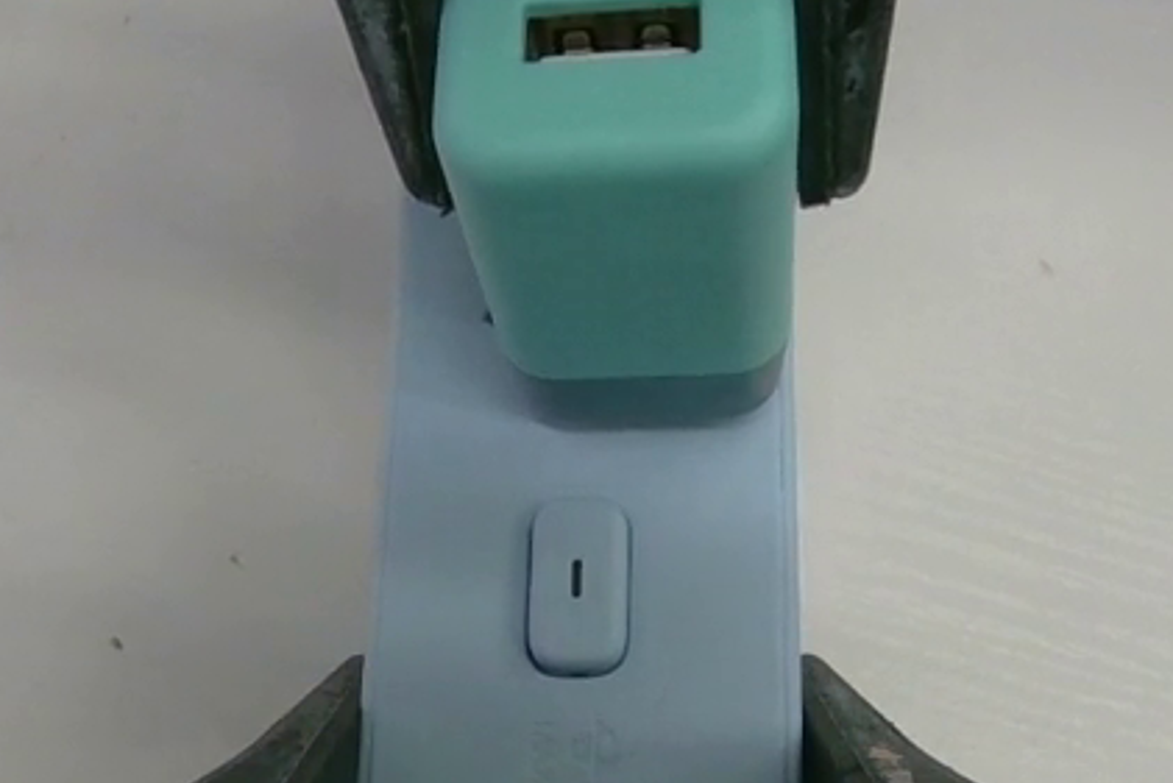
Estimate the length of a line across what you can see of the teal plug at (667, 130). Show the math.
True size ~ 2.4 cm
Edges: (438, 130), (795, 130)
Size in the image = 795 - 438 = 357 px
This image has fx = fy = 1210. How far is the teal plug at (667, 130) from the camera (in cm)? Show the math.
Depth = focal length * true size / size in the image = 1210 * 2.4 / 357 = 8.1 cm
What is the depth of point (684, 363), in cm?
10.6
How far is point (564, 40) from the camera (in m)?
0.086
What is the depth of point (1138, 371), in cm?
19.6
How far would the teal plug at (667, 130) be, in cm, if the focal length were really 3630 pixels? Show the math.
Depth = focal length * true size / size in the image = 3630 * 2.4 / 357 = 24.4 cm
